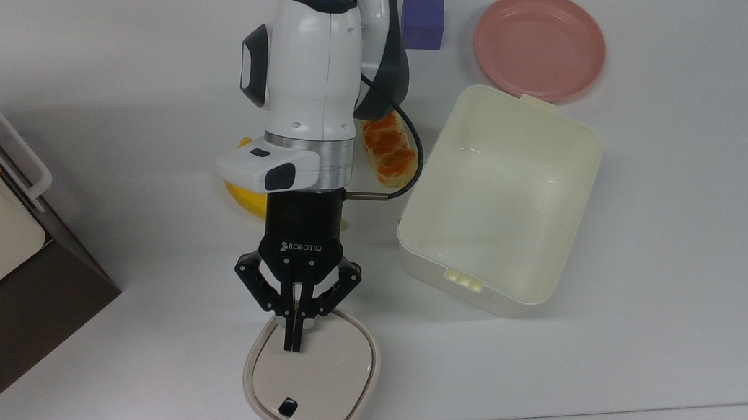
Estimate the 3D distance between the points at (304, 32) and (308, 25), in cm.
0.6
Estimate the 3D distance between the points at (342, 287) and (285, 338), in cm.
8.1
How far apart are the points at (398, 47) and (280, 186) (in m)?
0.216
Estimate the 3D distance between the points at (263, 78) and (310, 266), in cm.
19.0
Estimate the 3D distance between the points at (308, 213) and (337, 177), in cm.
4.4
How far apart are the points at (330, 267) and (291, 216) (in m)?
0.075
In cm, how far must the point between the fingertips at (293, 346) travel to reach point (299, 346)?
1.5
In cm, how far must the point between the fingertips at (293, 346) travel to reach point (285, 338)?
2.0
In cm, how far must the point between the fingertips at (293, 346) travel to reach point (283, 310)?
4.8
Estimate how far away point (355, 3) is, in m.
0.592
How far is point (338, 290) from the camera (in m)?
0.648
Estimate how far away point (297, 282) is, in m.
0.647
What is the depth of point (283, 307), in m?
0.651
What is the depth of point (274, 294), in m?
0.667
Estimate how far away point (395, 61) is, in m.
0.684
